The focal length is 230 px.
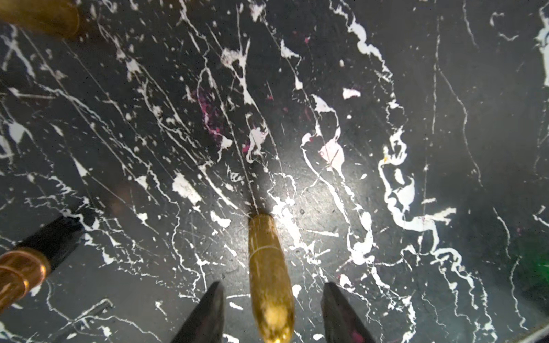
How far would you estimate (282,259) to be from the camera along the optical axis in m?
0.115

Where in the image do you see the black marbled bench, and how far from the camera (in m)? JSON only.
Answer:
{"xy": [454, 106], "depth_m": 0.142}

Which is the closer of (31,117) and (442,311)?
(31,117)

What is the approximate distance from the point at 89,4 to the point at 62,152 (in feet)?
0.236

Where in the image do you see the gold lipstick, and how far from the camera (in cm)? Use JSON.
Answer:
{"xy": [270, 277], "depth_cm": 10.1}

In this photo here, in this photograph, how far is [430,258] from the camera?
0.177 m

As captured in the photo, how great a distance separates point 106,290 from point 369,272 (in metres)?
0.182

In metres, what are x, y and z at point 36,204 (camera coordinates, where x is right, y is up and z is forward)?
(-0.135, -0.017, 0.132)

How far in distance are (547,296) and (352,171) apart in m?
0.229

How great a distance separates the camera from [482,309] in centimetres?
20.2

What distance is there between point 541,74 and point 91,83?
0.263m

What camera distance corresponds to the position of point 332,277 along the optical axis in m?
0.172

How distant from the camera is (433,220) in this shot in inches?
6.58

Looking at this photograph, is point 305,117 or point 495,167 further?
point 495,167

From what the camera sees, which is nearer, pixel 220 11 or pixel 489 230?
pixel 220 11

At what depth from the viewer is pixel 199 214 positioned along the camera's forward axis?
14.5cm

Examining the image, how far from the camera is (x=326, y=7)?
4.62 inches

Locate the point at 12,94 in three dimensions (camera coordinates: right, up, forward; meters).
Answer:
(-0.130, 0.036, 0.114)

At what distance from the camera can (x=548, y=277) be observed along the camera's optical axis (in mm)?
200
